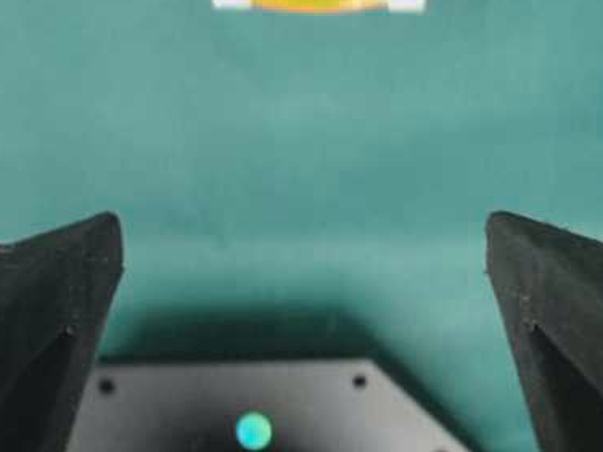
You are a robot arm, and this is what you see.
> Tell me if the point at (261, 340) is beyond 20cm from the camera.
Yep.
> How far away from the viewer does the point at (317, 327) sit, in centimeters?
37.3
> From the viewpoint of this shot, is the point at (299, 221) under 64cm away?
Yep.
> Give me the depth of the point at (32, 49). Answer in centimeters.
32.8
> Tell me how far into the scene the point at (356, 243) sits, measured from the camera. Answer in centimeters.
36.0
